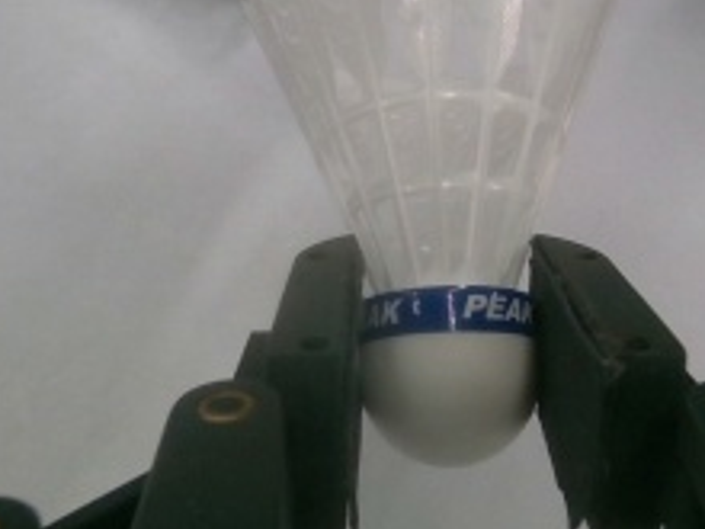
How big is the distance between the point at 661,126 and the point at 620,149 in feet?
0.074

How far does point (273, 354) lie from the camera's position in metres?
0.077

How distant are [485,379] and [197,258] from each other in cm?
10.7

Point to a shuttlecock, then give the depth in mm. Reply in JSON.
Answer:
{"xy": [437, 110], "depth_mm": 79}

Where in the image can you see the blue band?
(447, 312)

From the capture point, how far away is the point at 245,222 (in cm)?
18.4

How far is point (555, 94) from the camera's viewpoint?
0.084m

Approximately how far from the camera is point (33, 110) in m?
0.180

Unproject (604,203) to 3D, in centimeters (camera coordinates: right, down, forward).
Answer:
(8.0, -1.9, 21.8)

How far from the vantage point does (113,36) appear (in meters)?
0.193

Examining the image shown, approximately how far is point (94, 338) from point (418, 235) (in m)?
0.106

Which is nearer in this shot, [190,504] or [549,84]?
[190,504]

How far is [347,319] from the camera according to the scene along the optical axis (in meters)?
0.084

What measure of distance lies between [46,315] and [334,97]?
110mm

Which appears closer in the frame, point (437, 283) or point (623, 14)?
point (437, 283)

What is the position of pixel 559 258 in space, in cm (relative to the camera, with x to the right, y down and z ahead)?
(2.8, -0.1, 9.4)

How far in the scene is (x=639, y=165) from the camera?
227 millimetres

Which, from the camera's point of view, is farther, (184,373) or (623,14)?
(623,14)

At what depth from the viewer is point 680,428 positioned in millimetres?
70
